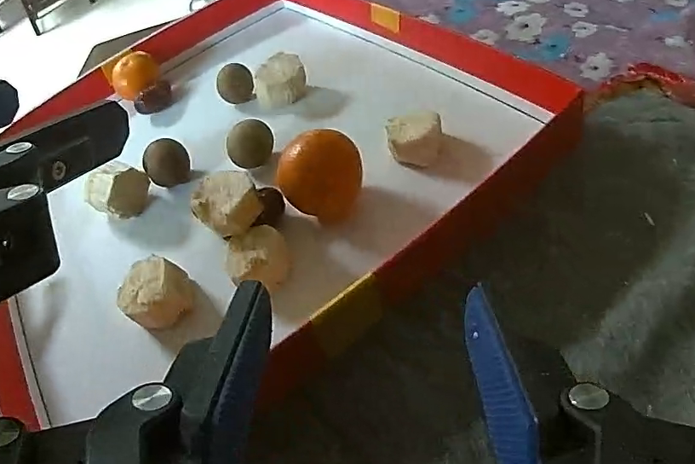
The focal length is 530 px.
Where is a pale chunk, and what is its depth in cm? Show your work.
Position in the image: (281, 83)
Edges: (254, 88), (305, 71)
Span in pixels = sqrt((305 - 254)**2 + (88 - 71)**2) = 54 px
True span ~ 2.9 cm
Depth = focal length * true span / span in pixels = 530 * 2.9 / 54 = 28.5 cm
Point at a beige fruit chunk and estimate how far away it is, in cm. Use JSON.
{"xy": [153, 294], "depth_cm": 18.4}
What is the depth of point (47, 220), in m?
0.094
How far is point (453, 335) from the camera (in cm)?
17.6
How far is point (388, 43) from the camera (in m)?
0.312
